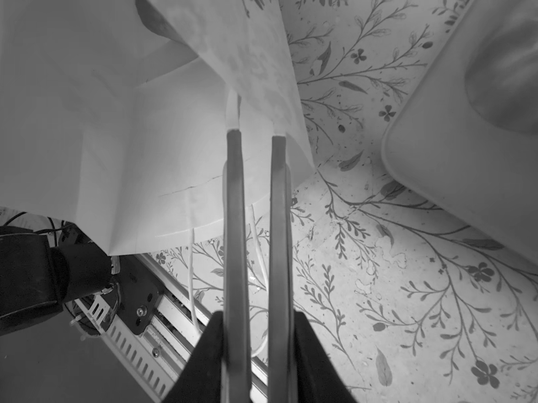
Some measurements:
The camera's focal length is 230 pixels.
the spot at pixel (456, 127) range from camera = 197 mm
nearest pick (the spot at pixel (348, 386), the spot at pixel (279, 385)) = the spot at pixel (279, 385)
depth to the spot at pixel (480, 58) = 177 mm
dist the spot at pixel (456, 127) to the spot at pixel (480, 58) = 48 mm
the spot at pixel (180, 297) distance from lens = 276 mm
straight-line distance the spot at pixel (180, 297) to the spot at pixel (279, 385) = 239 mm
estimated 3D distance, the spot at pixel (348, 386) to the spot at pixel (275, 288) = 203 mm
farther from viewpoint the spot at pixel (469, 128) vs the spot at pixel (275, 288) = the spot at pixel (469, 128)
